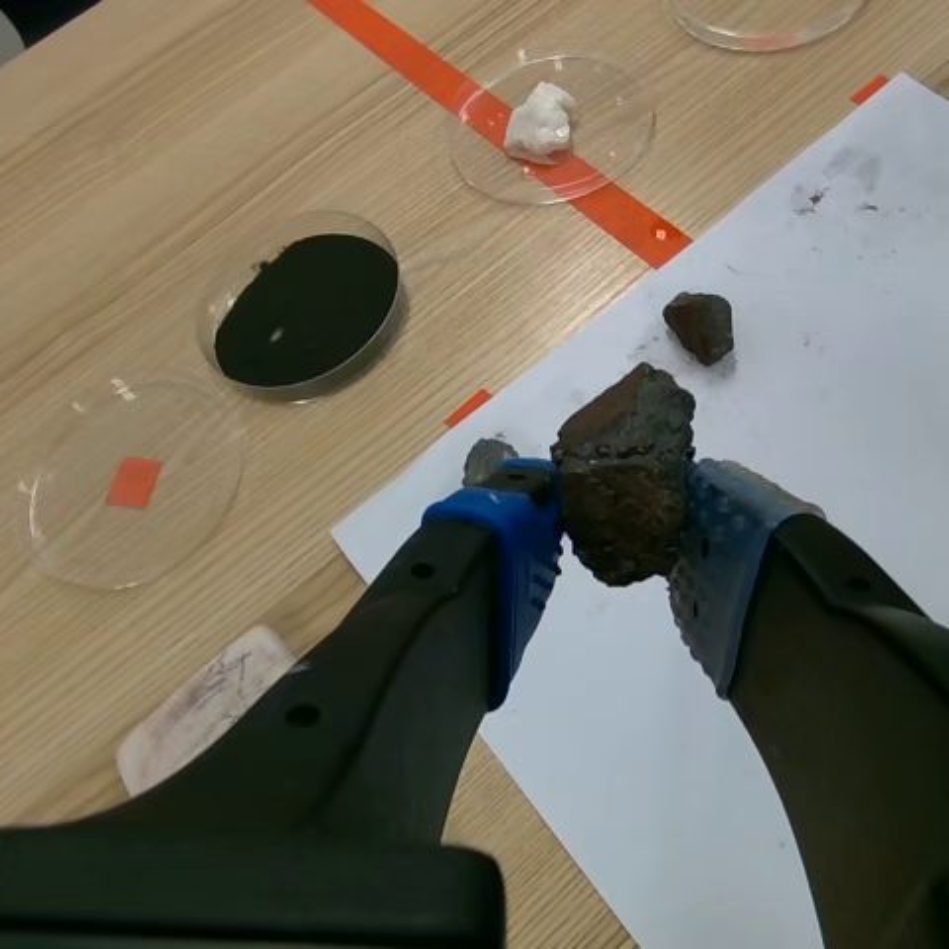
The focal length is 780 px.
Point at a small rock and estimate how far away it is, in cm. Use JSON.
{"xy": [698, 327], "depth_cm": 27.1}
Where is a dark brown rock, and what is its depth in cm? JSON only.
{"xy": [625, 473], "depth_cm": 13.7}
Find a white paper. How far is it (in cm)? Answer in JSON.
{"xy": [918, 356], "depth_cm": 26.8}
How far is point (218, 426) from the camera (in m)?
0.31
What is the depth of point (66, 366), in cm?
33.6
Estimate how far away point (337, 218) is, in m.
0.34
